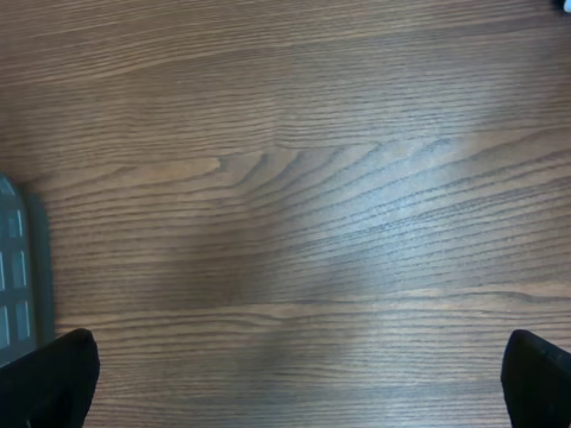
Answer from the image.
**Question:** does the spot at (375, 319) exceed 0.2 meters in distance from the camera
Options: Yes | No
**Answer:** Yes

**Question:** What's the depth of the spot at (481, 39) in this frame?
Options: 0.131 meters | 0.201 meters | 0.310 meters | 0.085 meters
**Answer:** 0.310 meters

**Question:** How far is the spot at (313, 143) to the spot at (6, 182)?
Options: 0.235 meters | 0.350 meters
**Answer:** 0.235 meters

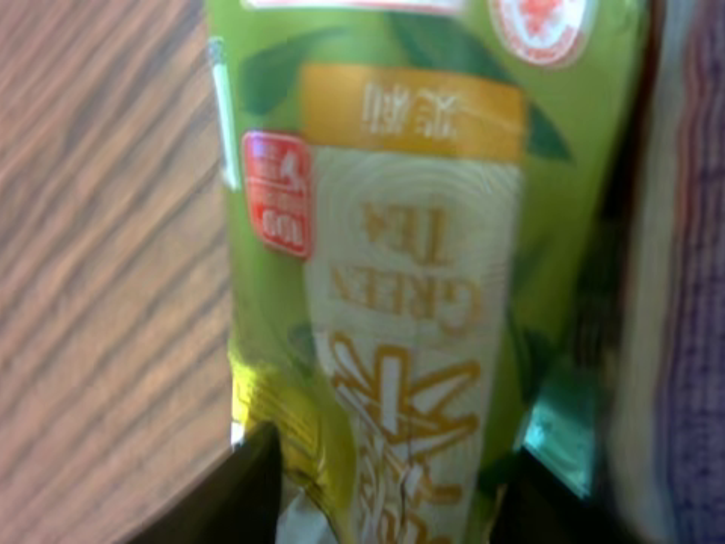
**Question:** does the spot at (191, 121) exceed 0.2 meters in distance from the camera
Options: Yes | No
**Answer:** No

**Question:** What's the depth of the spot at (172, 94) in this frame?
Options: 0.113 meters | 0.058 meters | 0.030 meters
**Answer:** 0.113 meters

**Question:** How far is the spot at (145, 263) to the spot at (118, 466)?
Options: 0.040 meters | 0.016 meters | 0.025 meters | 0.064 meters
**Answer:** 0.064 meters

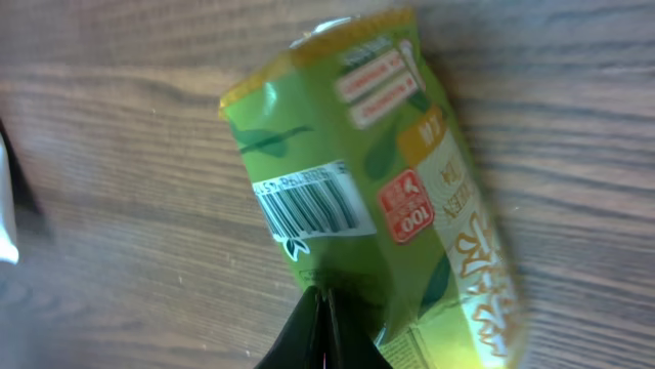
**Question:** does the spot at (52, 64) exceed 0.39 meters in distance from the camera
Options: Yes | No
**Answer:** No

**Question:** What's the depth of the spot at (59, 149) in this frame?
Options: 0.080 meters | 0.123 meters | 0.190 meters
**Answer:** 0.190 meters

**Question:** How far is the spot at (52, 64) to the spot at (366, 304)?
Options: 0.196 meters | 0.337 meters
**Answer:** 0.196 meters

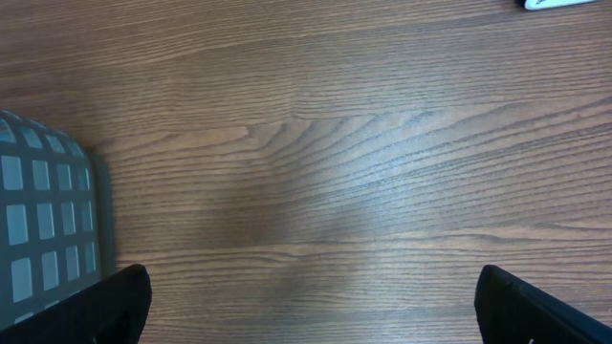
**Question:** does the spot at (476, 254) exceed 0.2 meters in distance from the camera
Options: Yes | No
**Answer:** Yes

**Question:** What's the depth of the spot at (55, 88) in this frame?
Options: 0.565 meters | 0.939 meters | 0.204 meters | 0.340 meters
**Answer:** 0.340 meters

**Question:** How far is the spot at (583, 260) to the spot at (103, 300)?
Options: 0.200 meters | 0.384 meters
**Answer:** 0.384 meters

